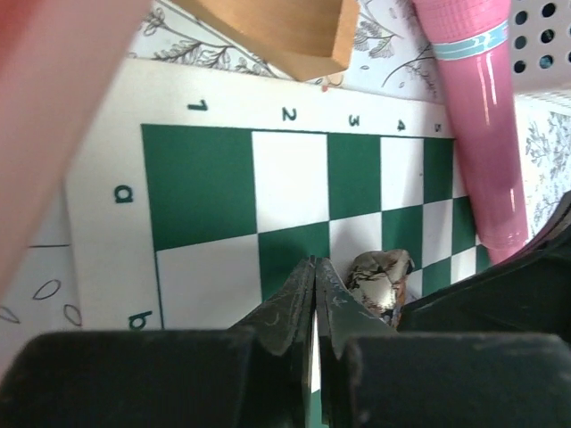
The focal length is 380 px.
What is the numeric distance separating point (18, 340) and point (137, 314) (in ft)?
0.091

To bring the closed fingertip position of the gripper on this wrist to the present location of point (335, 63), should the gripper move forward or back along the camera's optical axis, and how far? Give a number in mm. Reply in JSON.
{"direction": "back", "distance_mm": 19}

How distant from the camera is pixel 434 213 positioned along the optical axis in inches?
8.65

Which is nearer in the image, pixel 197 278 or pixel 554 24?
pixel 197 278

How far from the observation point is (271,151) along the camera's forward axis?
0.466 ft

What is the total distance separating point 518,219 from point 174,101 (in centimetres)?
21.8

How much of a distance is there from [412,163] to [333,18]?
99 mm

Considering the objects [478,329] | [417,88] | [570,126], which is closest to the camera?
[478,329]

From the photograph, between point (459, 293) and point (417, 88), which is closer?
point (459, 293)

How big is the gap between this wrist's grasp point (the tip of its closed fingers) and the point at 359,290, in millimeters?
23

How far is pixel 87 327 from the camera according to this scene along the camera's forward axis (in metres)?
0.108

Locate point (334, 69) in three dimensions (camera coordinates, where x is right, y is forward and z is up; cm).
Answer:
(1.7, 13.3, 5.0)

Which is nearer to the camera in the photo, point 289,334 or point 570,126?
point 289,334

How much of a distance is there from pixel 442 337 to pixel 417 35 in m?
0.205

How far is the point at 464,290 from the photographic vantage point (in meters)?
0.175

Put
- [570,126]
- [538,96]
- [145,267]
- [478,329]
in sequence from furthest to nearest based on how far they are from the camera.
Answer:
[570,126] > [538,96] > [478,329] > [145,267]

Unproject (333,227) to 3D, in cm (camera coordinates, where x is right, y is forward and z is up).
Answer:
(2.1, 16.6, -0.6)

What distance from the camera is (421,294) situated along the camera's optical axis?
216 mm

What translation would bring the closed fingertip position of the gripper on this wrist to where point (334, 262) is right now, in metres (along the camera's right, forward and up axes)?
(0.010, 0.019, -0.001)

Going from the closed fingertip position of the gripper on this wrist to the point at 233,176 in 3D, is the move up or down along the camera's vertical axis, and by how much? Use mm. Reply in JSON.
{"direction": "up", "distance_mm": 33}

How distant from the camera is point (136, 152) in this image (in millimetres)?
112

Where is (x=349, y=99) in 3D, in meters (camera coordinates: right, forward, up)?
(0.028, 0.166, 0.050)

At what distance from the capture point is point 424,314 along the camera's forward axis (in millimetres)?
180

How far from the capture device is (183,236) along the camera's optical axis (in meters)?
0.123

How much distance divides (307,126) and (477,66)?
0.100 metres

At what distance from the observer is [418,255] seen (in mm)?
211
